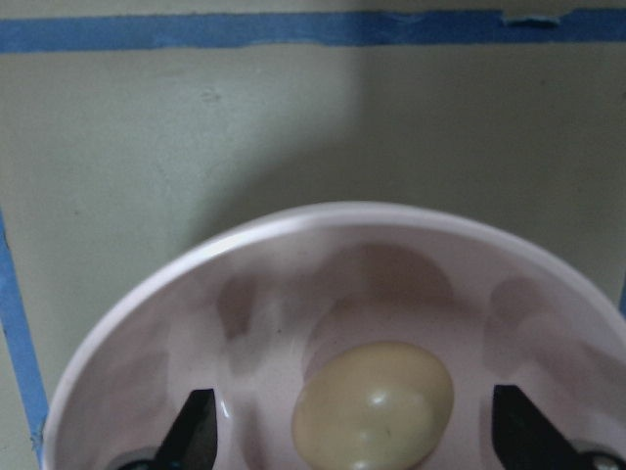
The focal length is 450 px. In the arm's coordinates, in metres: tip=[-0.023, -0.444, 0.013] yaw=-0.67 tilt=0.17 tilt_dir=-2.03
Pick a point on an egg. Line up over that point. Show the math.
Egg: pixel (373, 407)
Spot straight below the gripper: (350, 399)
Error right in the picture ≈ 0.006 m
Error up in the picture ≈ 0.006 m
Picture right, in the arm's axes = (cos(yaw), sin(yaw)) = (cos(-0.67), sin(-0.67)) = (0.784, -0.621)
Picture up, in the arm's axes = (-sin(yaw), cos(yaw)) = (0.621, 0.784)
Move = error right × picture right + error up × picture up = 0.006 × (0.784, -0.621) + 0.006 × (0.621, 0.784) = (0.008, 0.001) m
New position = tip + move = (-0.023, -0.444) + (0.008, 0.001) = (-0.015, -0.443) m
Distance to move = √(0.008² + 0.001²) = 0.008 m
Lined up before moving (within 0.02 m)? 0.008 < 0.02, so yes
